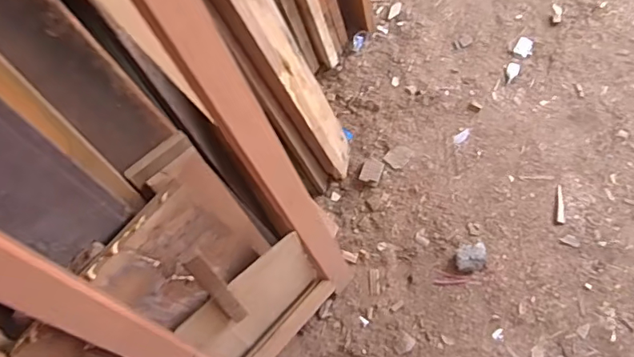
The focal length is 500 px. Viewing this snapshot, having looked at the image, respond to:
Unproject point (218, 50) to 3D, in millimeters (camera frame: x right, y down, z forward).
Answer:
(-149, -194, 753)

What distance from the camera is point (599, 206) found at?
1517 millimetres

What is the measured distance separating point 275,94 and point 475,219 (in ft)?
2.459

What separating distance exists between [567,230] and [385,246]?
1.783ft

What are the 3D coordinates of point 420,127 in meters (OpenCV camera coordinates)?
(0.339, -0.166, 1.635)

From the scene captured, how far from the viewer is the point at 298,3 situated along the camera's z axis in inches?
56.64

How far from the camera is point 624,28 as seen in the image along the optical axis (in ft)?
5.803

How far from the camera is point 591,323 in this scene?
1398 mm

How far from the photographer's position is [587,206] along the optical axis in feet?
4.975

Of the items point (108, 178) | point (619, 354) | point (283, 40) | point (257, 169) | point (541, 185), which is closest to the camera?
point (108, 178)

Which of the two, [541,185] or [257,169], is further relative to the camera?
[541,185]

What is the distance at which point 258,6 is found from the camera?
3.374ft

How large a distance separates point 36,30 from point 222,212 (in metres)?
0.482

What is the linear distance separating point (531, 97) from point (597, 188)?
361mm

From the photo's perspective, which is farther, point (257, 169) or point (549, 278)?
point (549, 278)

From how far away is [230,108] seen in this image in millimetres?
823

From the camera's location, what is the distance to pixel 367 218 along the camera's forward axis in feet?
5.034

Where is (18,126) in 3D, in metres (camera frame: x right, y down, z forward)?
(-0.391, -0.069, 0.654)

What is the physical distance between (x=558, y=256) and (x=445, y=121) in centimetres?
53.5

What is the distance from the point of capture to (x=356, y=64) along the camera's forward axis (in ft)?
5.779

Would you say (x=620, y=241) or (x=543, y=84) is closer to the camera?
(x=620, y=241)

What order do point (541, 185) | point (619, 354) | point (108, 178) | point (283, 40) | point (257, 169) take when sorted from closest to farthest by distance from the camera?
point (108, 178), point (257, 169), point (283, 40), point (619, 354), point (541, 185)

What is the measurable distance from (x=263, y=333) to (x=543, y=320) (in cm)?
78.2
